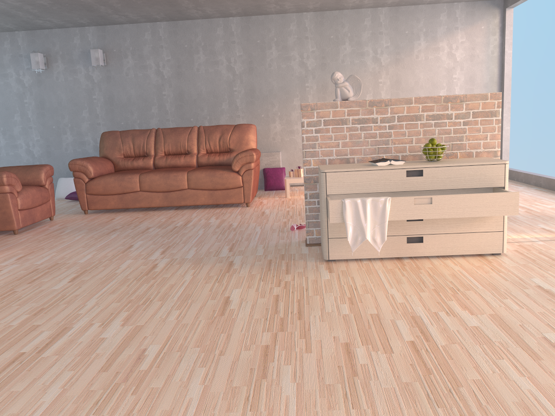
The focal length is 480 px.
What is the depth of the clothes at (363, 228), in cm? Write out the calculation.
Edges: (378, 196), (378, 253)
Physical size ≈ 34.1 cm
Size in pixels = 253 − 196 = 57 px
Distance = focal length × physical size ÷ size in pixels = 480 × 34.1 ÷ 57 = 287.2 cm
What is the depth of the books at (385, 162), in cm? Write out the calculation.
Edges: (370, 162), (404, 160)
Physical size ≈ 22.5 cm
Size in pixels = √((404 − 370)² + (162 − 160)²) = 34 px
Distance = focal length × physical size ÷ size in pixels = 480 × 22.5 ÷ 34 = 317.6 cm
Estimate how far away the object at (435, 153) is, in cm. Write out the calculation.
Edges: (421, 148), (447, 148)
Physical size ≈ 17.6 cm
Size in pixels = 447 − 421 = 26 px
Distance = focal length × physical size ÷ size in pixels = 480 × 17.6 ÷ 26 = 324.9 cm
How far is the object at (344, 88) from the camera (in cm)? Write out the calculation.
Edges: (332, 82), (361, 82)
Physical size ≈ 21.3 cm
Size in pixels = 361 − 332 = 29 px
Distance = focal length × physical size ÷ size in pixels = 480 × 21.3 ÷ 29 = 352.6 cm
